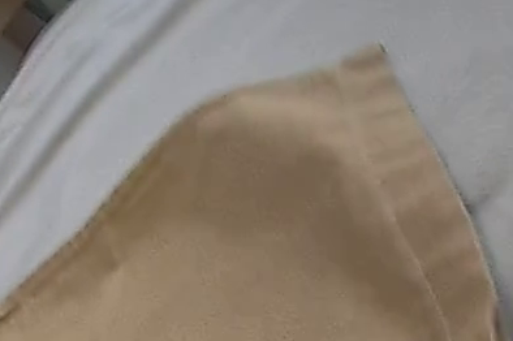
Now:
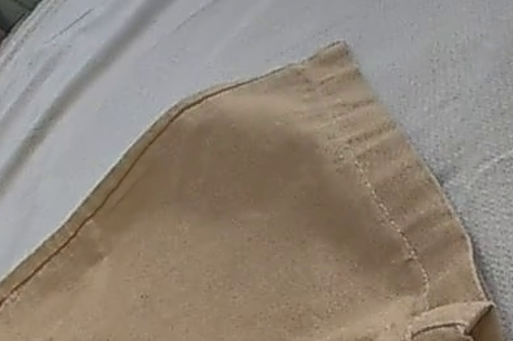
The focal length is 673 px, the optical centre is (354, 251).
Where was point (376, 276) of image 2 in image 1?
[396, 322]
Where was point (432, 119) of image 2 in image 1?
[476, 129]
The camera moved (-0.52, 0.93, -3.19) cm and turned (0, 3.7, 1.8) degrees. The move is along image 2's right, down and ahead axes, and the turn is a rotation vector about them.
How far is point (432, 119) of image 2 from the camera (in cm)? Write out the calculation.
Same point in image 1: (476, 129)
Lens distortion: small
Without the rotation = (476, 129) rotated by (0, -3.7, -1.8) degrees = (428, 127)
Disparity in y = 127 - 119 = 8 px, too small to triangulate
Depth ~ 26.2 cm
